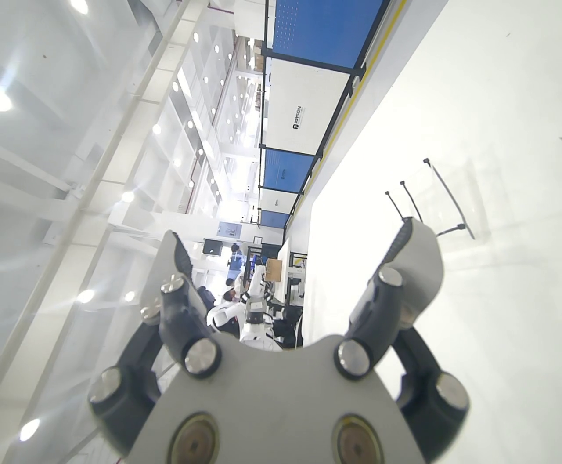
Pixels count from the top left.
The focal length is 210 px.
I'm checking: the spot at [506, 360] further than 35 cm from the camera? No
